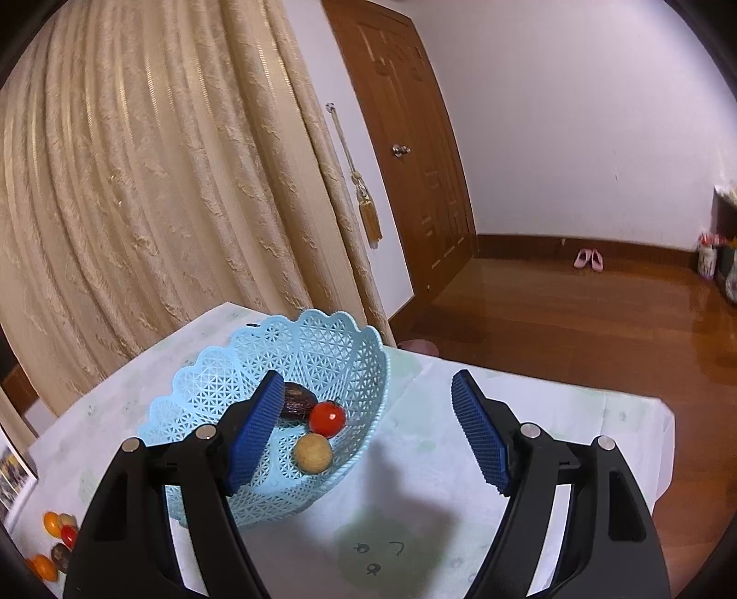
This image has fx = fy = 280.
which one closer to camera, point (469, 484) or point (278, 312)?
A. point (469, 484)
B. point (278, 312)
A

which one closer to camera, point (404, 475) or point (146, 203)?
A. point (146, 203)
B. point (404, 475)
B

which one closer to camera, point (497, 263) or point (284, 277)?
A. point (284, 277)
B. point (497, 263)
A

For this image, determine the depth of point (257, 99).
A. 1.377 m
B. 0.699 m
C. 2.710 m
B

Calculate the distance from point (257, 99) to point (146, 203).
A. 0.479 m
B. 0.303 m
A

What is the direct line distance between point (469, 484) and point (404, 475)?
A. 0.042 m
B. 0.059 m
A

